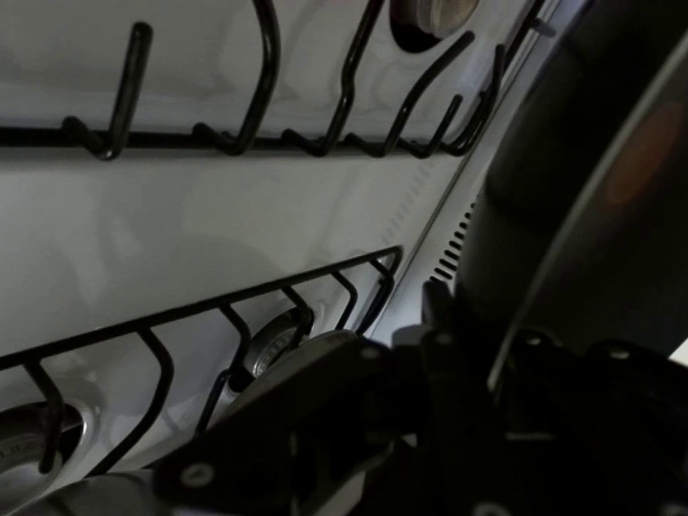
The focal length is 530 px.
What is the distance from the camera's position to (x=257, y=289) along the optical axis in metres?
0.362

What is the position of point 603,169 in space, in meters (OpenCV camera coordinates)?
(0.048, -0.017, 0.097)

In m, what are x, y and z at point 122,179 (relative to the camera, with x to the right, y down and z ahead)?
(-0.094, -0.034, 0.228)

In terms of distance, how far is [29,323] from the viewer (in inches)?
9.44

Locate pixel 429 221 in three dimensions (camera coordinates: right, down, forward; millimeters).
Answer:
(86, -36, 523)

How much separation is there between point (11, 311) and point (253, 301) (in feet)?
0.528

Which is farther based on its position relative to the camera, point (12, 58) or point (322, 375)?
point (12, 58)

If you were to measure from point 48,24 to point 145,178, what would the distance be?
7.3 centimetres

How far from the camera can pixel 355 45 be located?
276mm

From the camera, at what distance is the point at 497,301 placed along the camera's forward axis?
0.123 metres

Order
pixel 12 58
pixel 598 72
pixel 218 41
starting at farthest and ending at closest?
pixel 218 41
pixel 12 58
pixel 598 72

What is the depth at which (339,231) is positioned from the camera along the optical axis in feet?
1.306

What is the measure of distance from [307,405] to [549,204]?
0.063 m

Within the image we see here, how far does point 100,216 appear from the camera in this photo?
0.232 m

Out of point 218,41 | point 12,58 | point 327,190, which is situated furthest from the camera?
point 327,190

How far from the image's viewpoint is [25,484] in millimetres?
306

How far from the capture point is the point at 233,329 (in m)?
0.376

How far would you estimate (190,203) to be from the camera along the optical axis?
266 mm

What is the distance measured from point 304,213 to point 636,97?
26.7 cm

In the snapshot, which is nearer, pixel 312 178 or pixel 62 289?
pixel 62 289

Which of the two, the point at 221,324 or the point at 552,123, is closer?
the point at 552,123

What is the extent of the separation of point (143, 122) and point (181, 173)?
0.033 metres

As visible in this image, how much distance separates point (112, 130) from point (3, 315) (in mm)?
104
